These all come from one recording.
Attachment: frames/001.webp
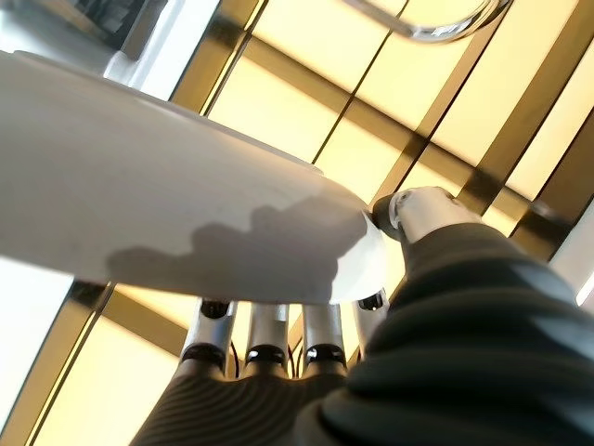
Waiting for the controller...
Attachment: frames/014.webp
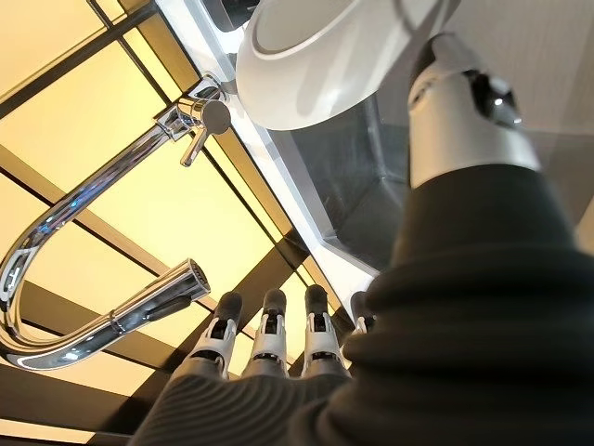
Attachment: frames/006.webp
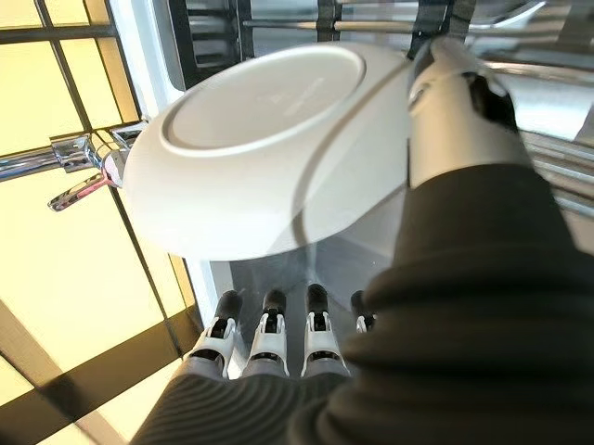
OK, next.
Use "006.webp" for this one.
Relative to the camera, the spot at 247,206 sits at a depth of 11.0 centimetres.
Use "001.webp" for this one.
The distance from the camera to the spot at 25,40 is 38.7 centimetres.
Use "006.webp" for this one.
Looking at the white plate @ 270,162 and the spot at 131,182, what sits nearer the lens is the white plate @ 270,162.
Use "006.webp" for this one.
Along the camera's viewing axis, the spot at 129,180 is 14.9 centimetres out.
